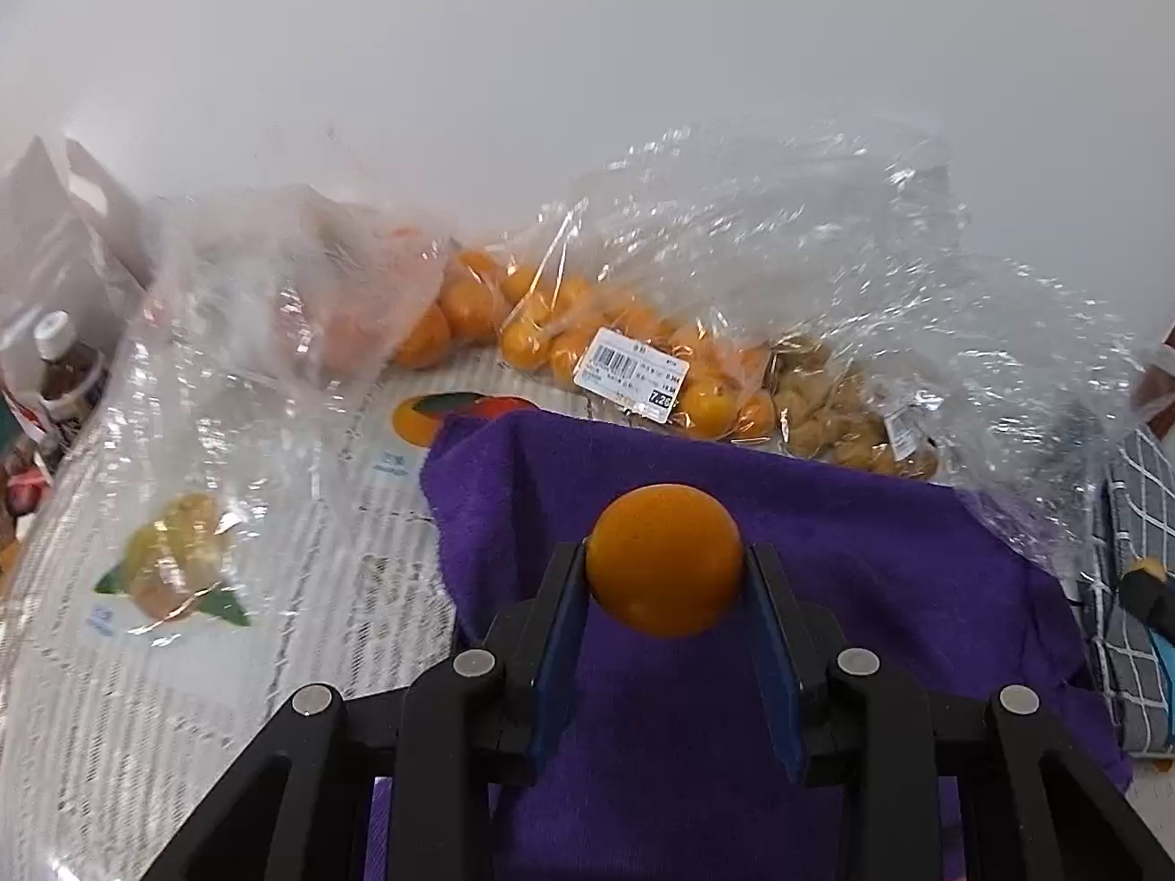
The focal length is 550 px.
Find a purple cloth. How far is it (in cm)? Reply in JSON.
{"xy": [852, 603], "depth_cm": 25.7}
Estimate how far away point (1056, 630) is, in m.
0.246
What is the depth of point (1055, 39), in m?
0.261
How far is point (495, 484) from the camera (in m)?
0.211
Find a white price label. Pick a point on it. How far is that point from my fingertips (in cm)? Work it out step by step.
Where the fingertips would meet: pixel (662, 561), depth ≈ 13.1 cm
White price label: pixel (633, 376), depth ≈ 30.5 cm
Ahead = object depth - fingertip depth = 30.5 - 13.1 = 17.4 cm
Right of the fingertips ≈ -1.6 cm
Down from the fingertips ≈ -5.8 cm
Total distance = sqrt(ahead^2 + right^2 + down^2) = sqrt(17.4^2 + (-1.6)^2 + (-5.8)^2) = 18.4 cm
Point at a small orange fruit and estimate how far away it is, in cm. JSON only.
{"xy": [664, 559], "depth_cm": 10.5}
